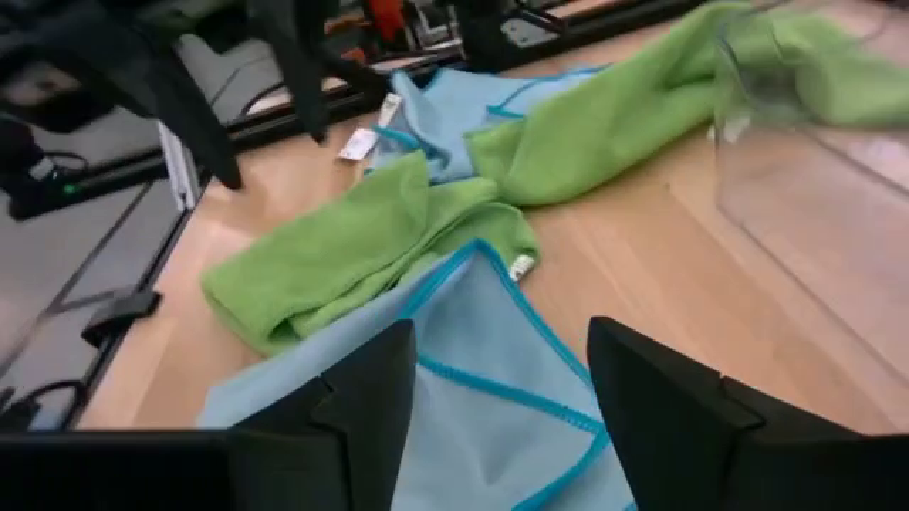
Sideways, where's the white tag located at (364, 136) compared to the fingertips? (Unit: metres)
left by 0.110 metres
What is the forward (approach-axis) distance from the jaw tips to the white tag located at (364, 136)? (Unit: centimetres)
40.5 centimetres
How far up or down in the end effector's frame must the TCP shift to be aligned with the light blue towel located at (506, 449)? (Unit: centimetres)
down by 9.9 centimetres
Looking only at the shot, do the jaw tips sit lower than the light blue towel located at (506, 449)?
no
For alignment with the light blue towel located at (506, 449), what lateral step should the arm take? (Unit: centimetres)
right by 1.2 centimetres
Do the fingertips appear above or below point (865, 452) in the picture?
above
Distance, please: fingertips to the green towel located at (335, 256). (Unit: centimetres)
23.3 centimetres
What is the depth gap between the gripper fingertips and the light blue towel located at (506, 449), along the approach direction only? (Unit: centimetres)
6.8 centimetres
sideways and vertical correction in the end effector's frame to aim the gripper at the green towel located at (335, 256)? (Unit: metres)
left by 0.096 metres, down by 0.056 metres
